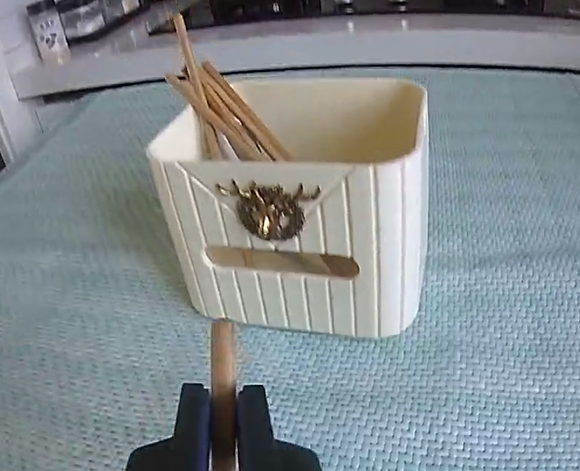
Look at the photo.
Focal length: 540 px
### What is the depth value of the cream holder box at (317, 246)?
Around 0.300 m.

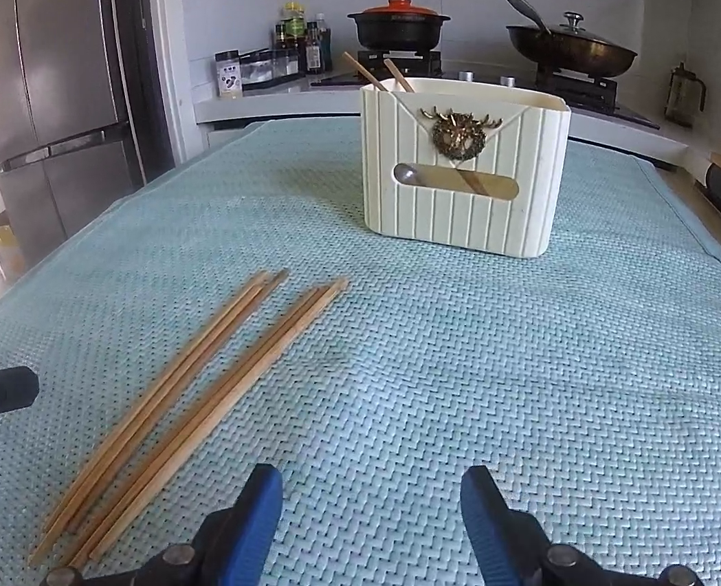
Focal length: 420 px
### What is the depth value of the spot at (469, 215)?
Around 0.319 m.

